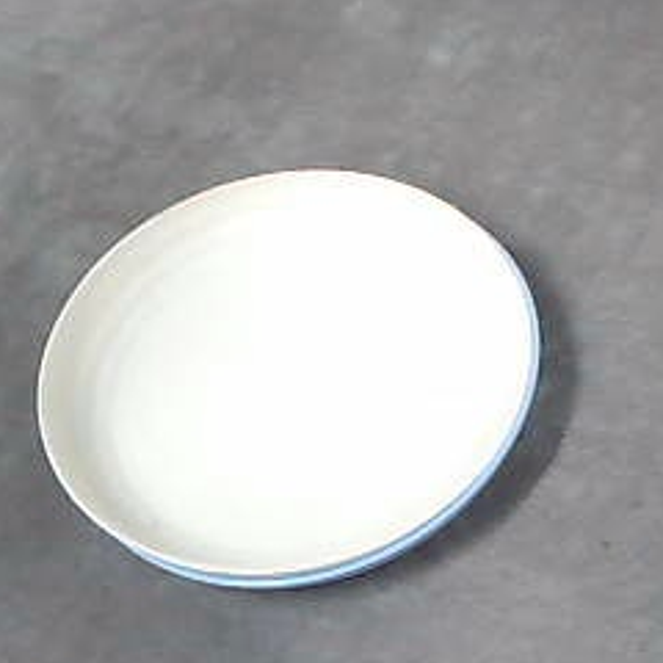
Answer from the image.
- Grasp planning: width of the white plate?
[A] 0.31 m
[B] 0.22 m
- B
